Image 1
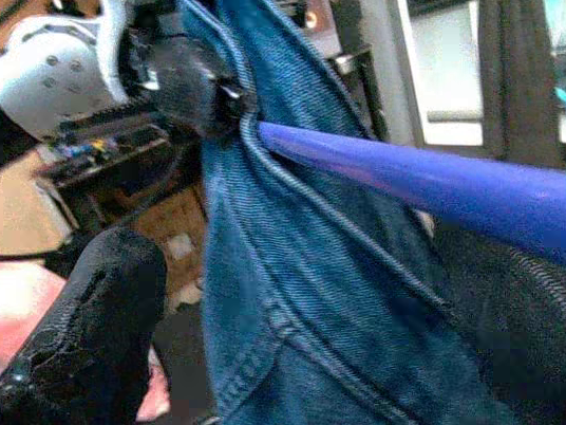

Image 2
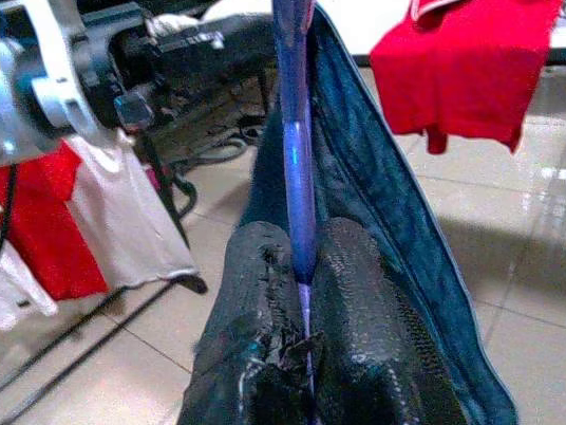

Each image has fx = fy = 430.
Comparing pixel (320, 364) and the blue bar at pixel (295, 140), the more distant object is the blue bar at pixel (295, 140).
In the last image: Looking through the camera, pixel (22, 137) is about 205 mm away.
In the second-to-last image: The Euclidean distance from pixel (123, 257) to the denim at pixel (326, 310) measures 58 mm.
